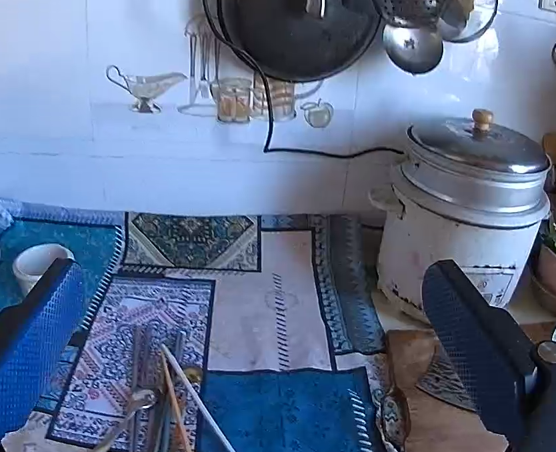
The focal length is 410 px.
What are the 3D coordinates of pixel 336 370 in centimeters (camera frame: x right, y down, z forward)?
(8.0, 19.8, 53.3)

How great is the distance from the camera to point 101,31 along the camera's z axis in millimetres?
560

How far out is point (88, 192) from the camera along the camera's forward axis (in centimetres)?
70.5

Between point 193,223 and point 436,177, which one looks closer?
point 436,177

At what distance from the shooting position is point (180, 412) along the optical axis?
44.8 cm

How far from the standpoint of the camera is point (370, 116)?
666 mm

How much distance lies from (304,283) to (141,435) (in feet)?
1.23

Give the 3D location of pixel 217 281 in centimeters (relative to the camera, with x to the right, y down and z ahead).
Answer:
(-10.1, 9.4, 68.5)

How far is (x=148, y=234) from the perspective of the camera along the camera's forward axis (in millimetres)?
728

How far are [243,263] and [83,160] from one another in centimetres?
34.1

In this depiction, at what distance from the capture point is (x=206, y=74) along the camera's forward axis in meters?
0.61

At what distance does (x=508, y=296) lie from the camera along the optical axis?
1.837ft

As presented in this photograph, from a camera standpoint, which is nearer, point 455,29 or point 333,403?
point 333,403

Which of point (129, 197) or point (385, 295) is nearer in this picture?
point (385, 295)

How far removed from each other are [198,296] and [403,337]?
322mm

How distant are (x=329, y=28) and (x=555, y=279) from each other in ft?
1.80

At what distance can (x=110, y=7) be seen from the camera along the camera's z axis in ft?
1.78
